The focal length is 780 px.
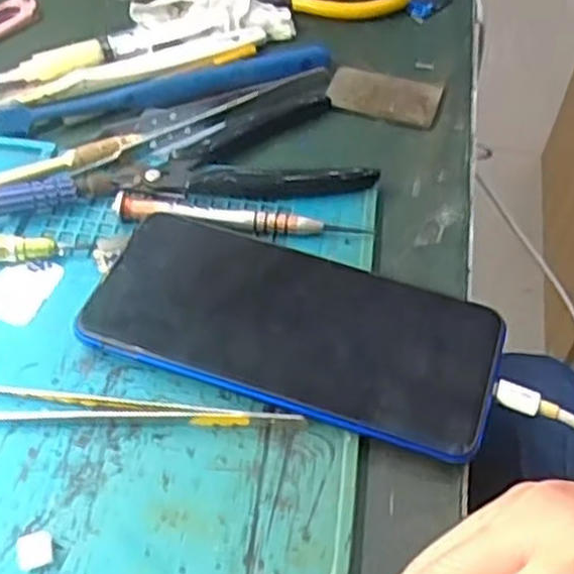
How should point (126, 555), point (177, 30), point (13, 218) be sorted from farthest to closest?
point (177, 30) > point (13, 218) > point (126, 555)

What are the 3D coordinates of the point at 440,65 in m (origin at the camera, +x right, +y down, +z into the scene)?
(0.088, -0.126, 0.451)

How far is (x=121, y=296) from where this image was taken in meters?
0.316

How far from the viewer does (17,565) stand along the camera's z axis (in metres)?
0.255

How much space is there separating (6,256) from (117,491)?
12.1 centimetres

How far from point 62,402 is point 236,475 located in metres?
0.073

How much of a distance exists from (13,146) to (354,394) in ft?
0.714

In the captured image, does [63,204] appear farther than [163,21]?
No

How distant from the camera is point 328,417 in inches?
11.29

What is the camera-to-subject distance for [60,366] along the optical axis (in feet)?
1.011

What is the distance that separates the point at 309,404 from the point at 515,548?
10.8 cm

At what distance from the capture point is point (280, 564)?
0.259 m

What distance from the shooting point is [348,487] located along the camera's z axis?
0.906 feet

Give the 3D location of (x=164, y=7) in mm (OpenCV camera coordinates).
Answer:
(-72, -165, 474)

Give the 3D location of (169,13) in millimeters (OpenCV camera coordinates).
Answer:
(-70, -162, 476)

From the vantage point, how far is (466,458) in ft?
0.912

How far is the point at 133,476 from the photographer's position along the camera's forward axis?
27.9cm

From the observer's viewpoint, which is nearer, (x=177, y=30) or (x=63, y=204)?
(x=63, y=204)

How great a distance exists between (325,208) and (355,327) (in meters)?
0.079

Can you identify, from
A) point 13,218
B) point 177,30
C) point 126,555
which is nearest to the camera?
point 126,555

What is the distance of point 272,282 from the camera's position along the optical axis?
1.076ft

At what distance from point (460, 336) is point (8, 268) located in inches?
7.67
